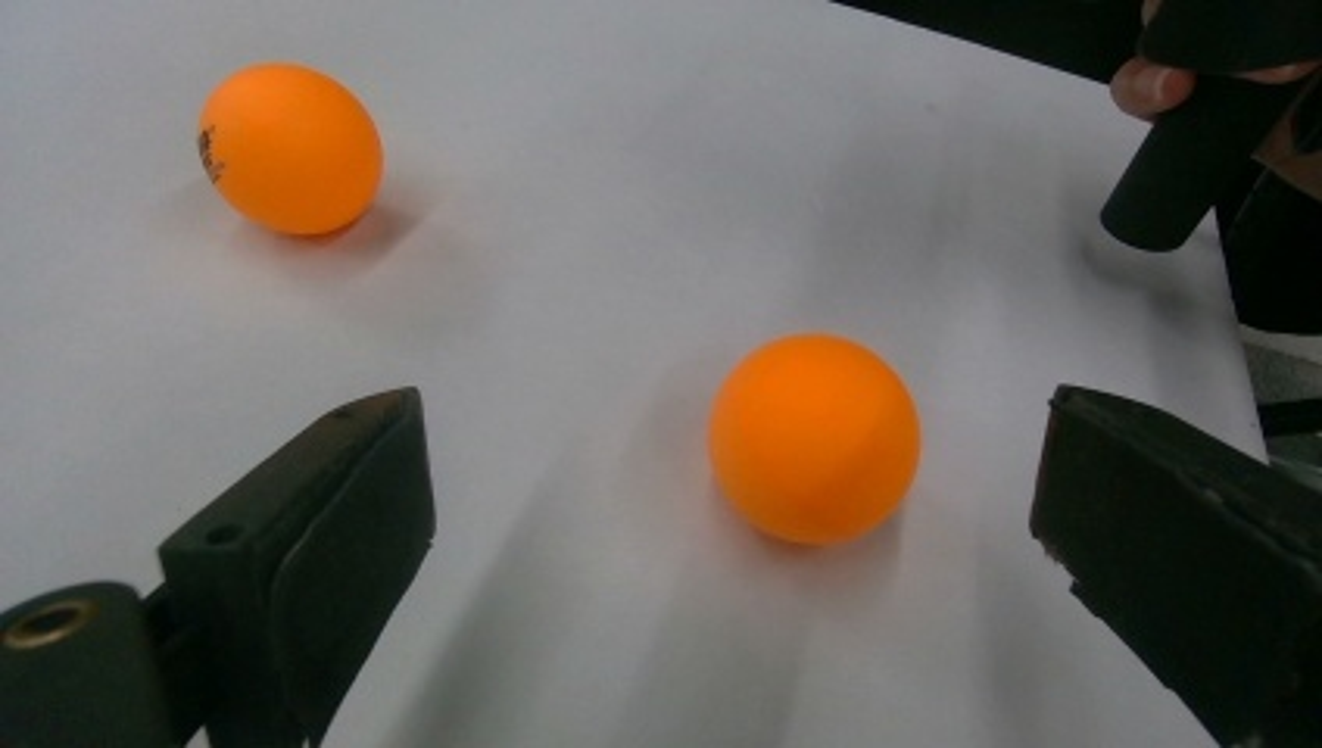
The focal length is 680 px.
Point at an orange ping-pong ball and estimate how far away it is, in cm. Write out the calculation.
Location: (815, 444)
Edges: (709, 439), (918, 439)
Size in the image = 918 − 709 = 209 px
True size ≈ 3.7 cm
Distance from the camera = focal length × true size / size in the image = 680 × 3.7 / 209 = 12.0 cm
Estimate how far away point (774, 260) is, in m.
0.20
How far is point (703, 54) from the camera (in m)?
0.28
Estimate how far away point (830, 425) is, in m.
0.11
